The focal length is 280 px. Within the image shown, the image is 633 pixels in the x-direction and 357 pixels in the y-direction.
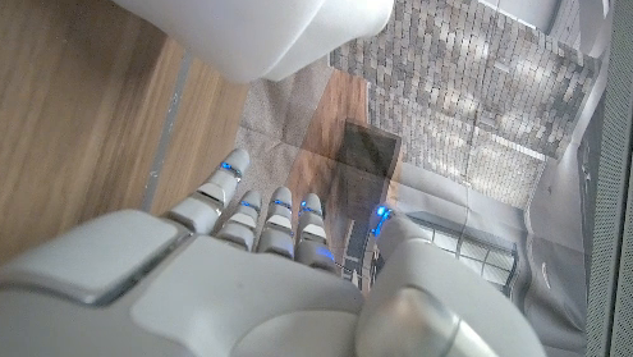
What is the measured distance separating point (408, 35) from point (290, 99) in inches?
11.49

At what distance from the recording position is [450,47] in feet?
2.051

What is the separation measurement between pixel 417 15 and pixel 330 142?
327 millimetres

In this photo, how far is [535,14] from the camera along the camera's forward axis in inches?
26.85

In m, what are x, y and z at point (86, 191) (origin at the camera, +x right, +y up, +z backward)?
(-0.140, -0.007, -0.181)

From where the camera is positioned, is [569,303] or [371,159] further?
[569,303]

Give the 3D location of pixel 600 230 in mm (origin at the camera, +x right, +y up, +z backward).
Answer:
(860, -147, -811)

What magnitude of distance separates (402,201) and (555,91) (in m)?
0.498

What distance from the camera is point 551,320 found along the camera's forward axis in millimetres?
654

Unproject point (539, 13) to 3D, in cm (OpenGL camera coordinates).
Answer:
(55.4, 37.8, -68.4)

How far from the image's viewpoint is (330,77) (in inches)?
22.33

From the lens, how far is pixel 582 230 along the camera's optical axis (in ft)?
2.252

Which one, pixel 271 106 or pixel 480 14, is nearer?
pixel 271 106

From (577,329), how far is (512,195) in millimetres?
368

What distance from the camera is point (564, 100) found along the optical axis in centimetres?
69.3

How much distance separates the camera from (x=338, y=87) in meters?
0.570

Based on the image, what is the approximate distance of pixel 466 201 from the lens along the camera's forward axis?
62.1 cm

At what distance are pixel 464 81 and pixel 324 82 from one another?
32.9 centimetres

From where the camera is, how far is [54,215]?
0.528 ft

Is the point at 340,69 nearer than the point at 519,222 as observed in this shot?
Yes

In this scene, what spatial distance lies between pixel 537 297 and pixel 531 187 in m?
0.244
